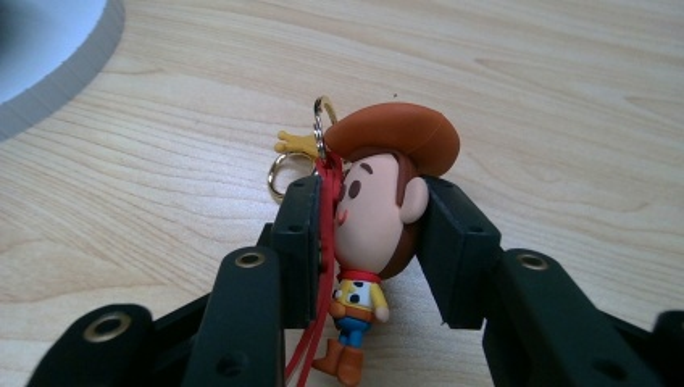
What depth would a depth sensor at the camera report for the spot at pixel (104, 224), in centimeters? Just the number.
13.9
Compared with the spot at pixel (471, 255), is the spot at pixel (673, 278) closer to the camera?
no
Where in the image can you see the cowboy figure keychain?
(379, 210)
